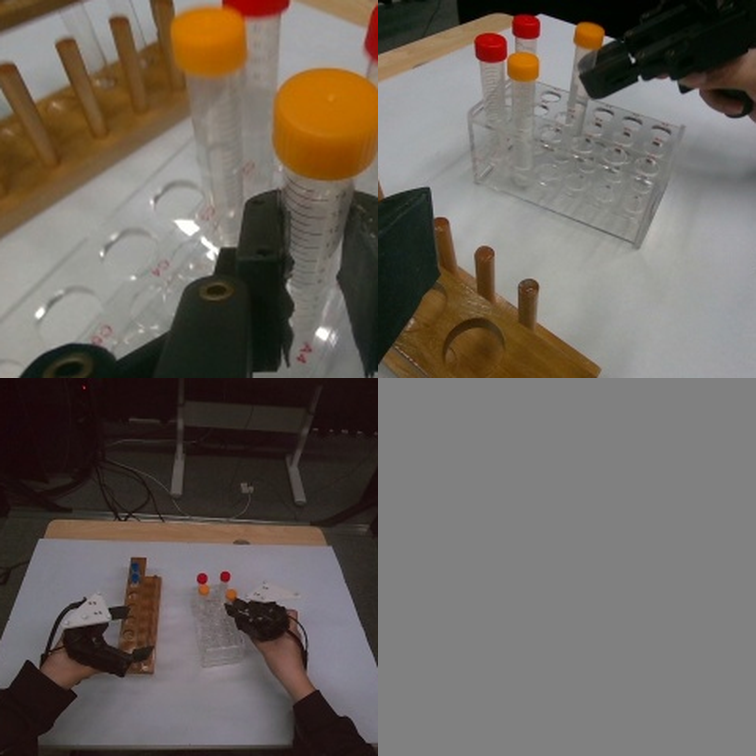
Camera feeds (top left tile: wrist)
<question>Give me the range from the camera to the surface at (168, 259). Answer in inches. Reply in plain English.</question>
<answer>I'd estimate 5 inches.</answer>
<question>I need to know which of the surface at (230, 25) and the orange-capped tube @ (327, 120) is farther from the camera. Reply in plain English.</question>
<answer>I think the surface at (230, 25).</answer>
<question>How far into the scene is the surface at (247, 228), counting from the camera, in inches? Reply in plain English.</question>
<answer>Close to 3 inches.</answer>
